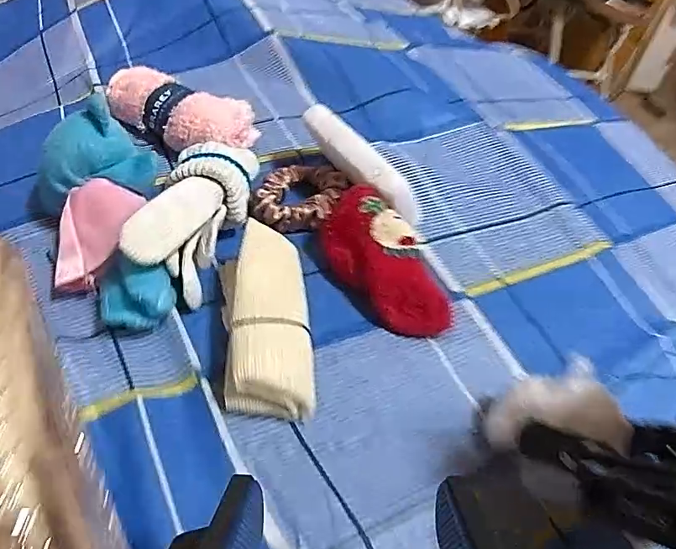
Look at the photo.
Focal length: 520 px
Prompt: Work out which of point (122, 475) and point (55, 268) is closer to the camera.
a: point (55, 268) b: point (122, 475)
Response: b

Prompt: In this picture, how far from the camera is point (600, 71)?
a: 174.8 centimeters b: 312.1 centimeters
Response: a

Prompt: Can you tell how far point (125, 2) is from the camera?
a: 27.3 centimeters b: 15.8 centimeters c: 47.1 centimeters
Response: c

